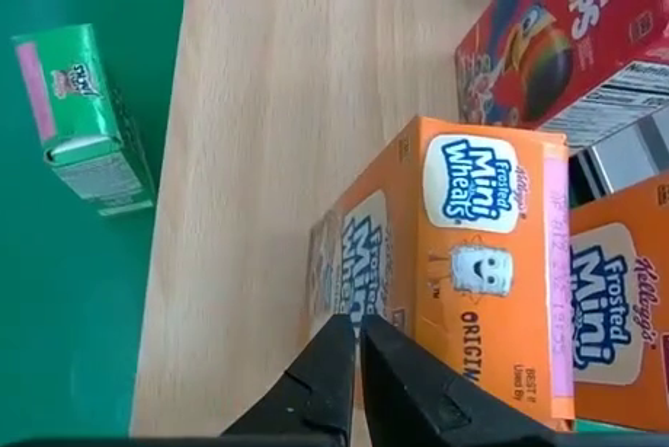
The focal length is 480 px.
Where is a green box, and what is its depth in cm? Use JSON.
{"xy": [87, 131], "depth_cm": 23.7}
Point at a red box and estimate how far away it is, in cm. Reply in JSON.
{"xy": [573, 64], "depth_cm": 16.8}
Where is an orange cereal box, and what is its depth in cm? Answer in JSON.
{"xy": [441, 238], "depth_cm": 10.3}
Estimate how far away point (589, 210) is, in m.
0.158
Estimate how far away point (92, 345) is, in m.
0.332
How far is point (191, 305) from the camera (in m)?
0.209
